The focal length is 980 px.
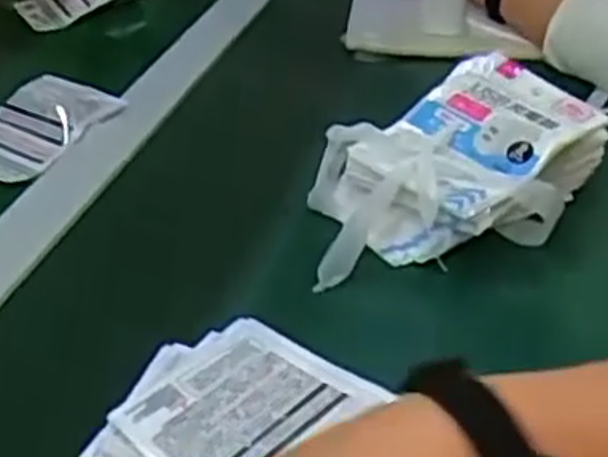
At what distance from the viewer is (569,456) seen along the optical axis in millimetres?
344

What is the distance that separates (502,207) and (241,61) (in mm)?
465

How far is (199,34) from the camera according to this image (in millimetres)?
1047

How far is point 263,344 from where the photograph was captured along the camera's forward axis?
0.524 metres

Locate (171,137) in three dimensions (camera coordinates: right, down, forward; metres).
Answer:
(-0.148, -0.101, 1.082)

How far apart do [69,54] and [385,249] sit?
1.677 ft

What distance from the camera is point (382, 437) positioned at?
0.341 meters

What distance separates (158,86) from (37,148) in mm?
357

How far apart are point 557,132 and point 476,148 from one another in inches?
1.97

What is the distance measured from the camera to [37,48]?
981 mm

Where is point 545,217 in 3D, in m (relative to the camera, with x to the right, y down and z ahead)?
(0.147, -0.007, 0.614)

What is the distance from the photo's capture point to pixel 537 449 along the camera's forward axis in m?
0.343

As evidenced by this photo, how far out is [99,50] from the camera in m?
1.010

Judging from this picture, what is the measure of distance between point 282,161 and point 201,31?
175 millimetres

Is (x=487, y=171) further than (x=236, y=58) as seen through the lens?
No

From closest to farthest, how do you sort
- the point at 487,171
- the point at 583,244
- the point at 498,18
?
1. the point at 487,171
2. the point at 583,244
3. the point at 498,18

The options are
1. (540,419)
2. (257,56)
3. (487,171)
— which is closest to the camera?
(540,419)

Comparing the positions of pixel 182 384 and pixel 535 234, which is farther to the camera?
pixel 535 234

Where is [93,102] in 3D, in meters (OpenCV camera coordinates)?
(-0.166, -0.099, 0.758)

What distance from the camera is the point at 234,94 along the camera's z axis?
3.378ft

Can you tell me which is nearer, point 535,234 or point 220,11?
point 535,234

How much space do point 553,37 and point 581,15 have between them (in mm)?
27

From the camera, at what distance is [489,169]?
621mm
